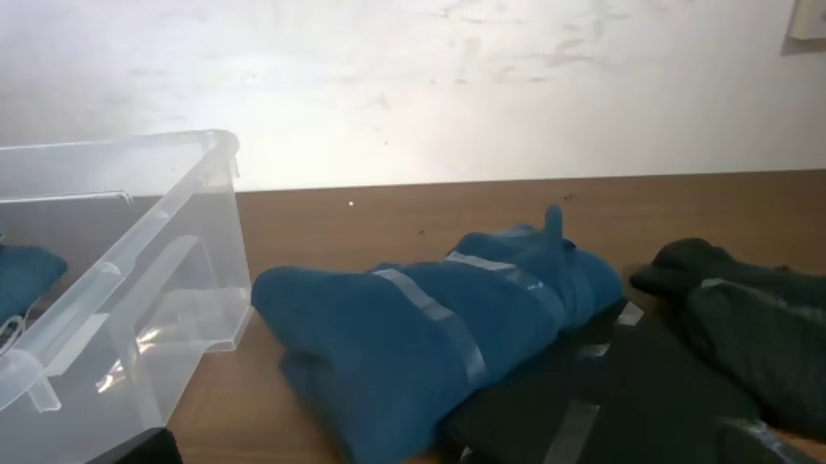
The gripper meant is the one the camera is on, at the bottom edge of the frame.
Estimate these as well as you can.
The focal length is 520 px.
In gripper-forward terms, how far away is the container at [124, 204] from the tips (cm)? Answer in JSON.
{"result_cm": 30.2}
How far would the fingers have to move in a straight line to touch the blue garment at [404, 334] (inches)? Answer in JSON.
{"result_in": 6.7}
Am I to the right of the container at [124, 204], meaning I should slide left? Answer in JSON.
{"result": true}
